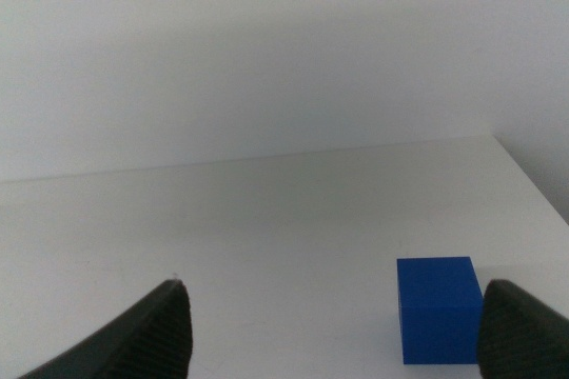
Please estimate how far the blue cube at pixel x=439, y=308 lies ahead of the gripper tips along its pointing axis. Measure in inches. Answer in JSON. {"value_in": 5.7}
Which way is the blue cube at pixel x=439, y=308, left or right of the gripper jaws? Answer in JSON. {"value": "right"}
